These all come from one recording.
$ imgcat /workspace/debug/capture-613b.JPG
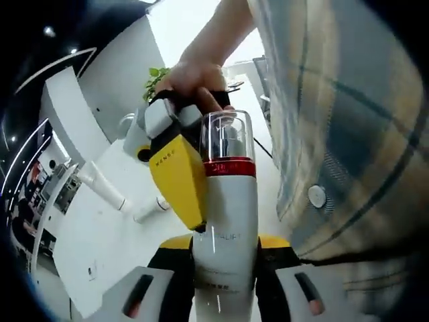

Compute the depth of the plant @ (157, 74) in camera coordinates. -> 82.3 cm.
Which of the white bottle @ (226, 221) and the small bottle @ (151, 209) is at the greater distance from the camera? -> The small bottle.
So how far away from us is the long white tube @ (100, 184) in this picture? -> 25.3 cm.
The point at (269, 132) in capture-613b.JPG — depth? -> 41.4 cm.
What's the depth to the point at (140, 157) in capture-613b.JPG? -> 15.9 cm.
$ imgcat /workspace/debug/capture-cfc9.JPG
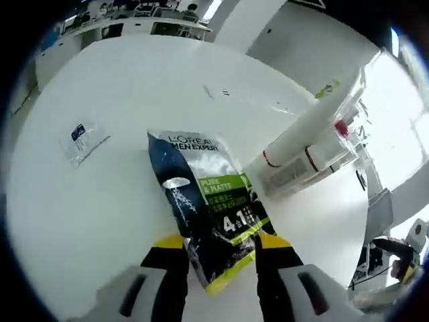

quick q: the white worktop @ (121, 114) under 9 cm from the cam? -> No.
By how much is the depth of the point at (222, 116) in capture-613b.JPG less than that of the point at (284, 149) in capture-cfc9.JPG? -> 4.6 cm.
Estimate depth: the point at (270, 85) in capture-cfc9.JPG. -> 45.9 cm.
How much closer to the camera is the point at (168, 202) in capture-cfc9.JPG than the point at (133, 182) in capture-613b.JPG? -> 29.4 cm.
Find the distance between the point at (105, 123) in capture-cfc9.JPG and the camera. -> 13.4 cm.
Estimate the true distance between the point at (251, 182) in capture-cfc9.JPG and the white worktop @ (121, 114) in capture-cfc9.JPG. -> 20.4 cm.
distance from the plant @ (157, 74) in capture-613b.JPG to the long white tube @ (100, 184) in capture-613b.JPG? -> 97.5 cm.
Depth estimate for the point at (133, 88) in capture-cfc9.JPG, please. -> 17.9 cm.
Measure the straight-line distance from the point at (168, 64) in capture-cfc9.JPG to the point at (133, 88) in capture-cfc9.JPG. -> 13.9 cm.
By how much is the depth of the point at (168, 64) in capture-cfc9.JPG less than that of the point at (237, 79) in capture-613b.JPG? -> 92.6 cm.
